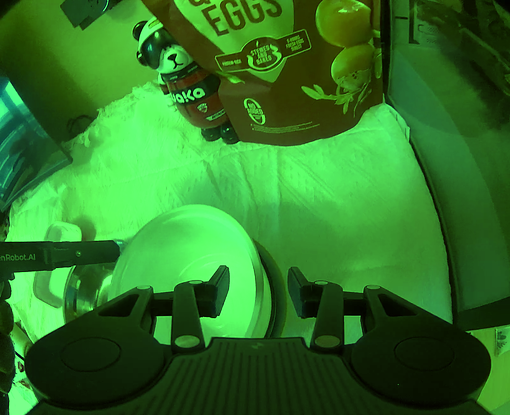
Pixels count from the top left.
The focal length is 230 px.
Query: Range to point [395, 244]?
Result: 23.9 cm
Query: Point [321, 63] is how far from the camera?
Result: 23.4 cm
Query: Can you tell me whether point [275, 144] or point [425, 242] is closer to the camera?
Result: Point [425, 242]
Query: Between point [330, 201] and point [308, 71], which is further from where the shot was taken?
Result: Point [330, 201]
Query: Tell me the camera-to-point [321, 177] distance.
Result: 31.2 cm
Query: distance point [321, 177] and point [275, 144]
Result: 9.3 cm
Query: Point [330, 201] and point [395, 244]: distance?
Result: 10.0 cm
